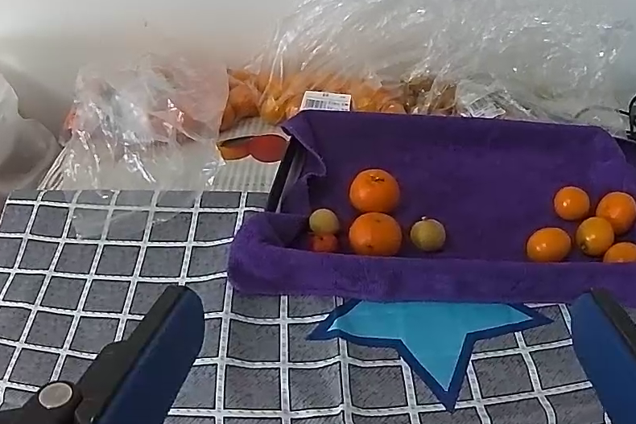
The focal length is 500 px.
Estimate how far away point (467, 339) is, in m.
0.335
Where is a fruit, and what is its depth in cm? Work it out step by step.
Location: (374, 233)
Edges: (349, 232), (402, 235)
Apparent size = √((402 - 349)² + (235 - 232)²) = 53 px
True size ≈ 4.2 cm
Depth = focal length · true size / apparent size = 500 · 4.2 / 53 = 39.6 cm
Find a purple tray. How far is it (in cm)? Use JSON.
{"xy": [477, 153], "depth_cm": 51.6}
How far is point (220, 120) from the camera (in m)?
0.473
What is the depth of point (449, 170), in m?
0.493
